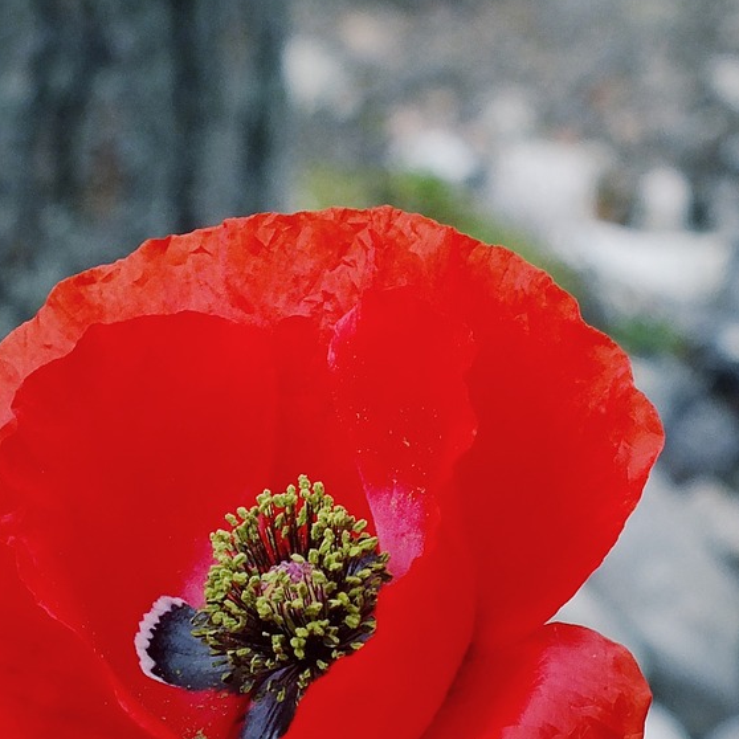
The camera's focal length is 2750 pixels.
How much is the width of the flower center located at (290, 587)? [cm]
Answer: About 1.7 cm
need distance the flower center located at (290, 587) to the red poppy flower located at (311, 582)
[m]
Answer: About 0.002 m
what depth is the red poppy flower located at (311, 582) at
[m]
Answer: About 0.250 m
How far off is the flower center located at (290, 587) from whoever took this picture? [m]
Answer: About 0.249 m
